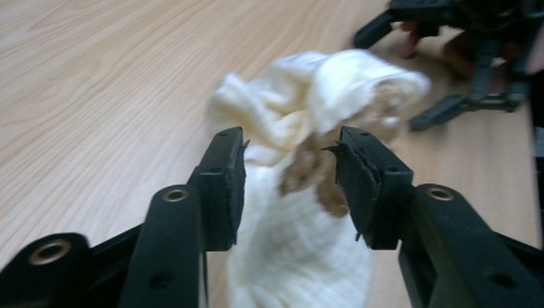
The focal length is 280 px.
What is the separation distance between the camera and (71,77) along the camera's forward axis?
201 millimetres

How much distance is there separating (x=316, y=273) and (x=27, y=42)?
26.3 centimetres

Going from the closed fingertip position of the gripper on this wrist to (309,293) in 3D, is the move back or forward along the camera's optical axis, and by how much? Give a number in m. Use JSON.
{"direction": "forward", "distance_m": 0.028}

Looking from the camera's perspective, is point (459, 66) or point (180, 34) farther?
point (459, 66)

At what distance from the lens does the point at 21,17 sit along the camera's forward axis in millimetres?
222

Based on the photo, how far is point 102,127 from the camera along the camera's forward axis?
0.607 ft

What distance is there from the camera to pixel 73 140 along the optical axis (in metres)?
0.177

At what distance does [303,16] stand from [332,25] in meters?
0.033

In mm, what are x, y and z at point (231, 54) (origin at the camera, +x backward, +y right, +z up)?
(-245, -36, 88)

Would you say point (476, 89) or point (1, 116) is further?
point (476, 89)

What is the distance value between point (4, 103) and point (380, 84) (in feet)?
0.754

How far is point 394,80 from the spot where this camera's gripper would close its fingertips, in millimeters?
53

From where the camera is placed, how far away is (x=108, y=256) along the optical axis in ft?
0.211

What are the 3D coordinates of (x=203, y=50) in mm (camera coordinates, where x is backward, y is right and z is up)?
(-241, -60, 90)

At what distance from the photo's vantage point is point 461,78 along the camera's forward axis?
29.2 cm

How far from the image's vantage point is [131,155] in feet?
0.586

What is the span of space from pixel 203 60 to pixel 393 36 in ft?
0.703

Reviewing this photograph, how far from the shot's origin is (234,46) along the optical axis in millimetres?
251

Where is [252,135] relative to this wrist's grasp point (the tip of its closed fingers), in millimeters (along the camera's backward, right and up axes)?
(-51, -22, 13)

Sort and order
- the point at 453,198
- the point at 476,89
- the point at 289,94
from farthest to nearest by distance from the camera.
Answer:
the point at 476,89
the point at 289,94
the point at 453,198

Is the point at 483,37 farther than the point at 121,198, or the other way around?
the point at 483,37

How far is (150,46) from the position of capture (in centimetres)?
23.2

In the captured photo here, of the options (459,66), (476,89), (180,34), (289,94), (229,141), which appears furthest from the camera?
(459,66)

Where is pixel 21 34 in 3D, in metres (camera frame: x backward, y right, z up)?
(-0.213, -0.193, 0.093)

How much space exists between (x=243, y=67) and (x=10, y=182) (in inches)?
6.85

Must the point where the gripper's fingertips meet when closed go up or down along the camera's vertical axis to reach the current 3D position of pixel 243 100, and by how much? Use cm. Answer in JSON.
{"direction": "up", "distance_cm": 3.0}

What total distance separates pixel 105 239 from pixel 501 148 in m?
0.315
